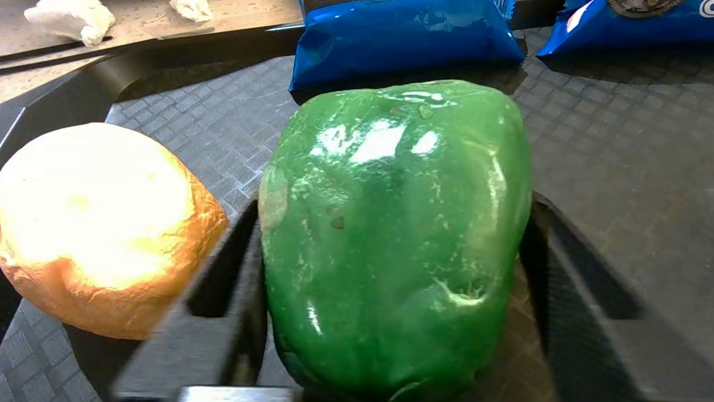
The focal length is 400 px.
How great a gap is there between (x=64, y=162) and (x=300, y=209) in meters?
0.102

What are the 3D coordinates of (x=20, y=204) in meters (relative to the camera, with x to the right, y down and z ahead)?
(-0.102, 0.001, 0.126)

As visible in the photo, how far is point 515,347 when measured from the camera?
13.6 cm

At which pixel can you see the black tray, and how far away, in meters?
[618,139], 0.180 meters

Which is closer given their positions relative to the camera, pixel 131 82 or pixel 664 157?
pixel 664 157

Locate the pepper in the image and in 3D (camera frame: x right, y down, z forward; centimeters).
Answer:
[395, 233], at (0.7, 0.6, 7.4)

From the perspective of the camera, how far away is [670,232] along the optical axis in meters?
0.153

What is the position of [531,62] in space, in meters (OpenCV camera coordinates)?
(0.094, -0.075, 0.216)

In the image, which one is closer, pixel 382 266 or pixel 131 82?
pixel 382 266

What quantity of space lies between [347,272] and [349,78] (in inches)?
6.54

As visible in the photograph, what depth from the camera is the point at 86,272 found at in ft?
0.394

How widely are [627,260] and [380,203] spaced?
124mm

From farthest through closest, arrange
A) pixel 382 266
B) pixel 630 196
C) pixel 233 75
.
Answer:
pixel 233 75 → pixel 630 196 → pixel 382 266

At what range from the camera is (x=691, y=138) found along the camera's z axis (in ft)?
0.577

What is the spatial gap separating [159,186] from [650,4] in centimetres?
22.4

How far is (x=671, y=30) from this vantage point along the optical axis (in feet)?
0.629

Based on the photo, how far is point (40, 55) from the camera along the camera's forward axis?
29.3 centimetres

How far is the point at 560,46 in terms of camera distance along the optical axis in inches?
8.16

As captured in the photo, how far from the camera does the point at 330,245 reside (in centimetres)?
7.7
